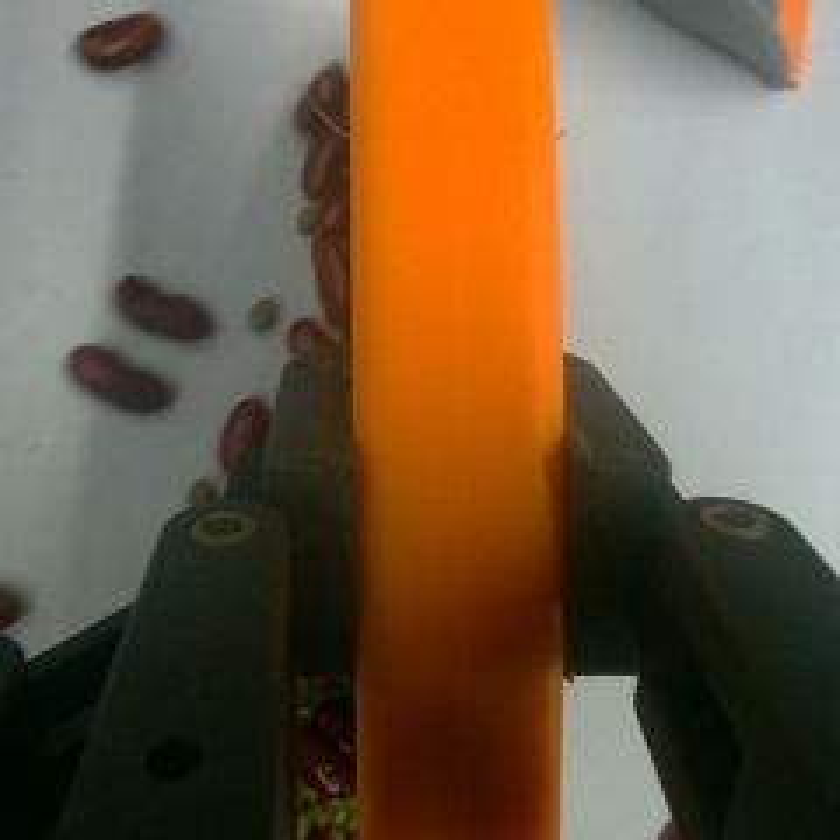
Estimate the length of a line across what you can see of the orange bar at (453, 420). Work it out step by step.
Physical size ~ 1.8 cm
Edge pixels: (355, 420), (561, 420)
Apparent size = 561 - 355 = 206 px
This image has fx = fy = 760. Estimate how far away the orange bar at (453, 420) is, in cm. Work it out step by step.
Depth = focal length * physical size / apparent size = 760 * 1.8 / 206 = 6.6 cm
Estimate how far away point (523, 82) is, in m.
0.07
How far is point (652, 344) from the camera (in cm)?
17.4
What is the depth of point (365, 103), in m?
0.07
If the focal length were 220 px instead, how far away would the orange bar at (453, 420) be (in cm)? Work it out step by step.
Depth = focal length * physical size / apparent size = 220 * 1.8 / 206 = 1.9 cm
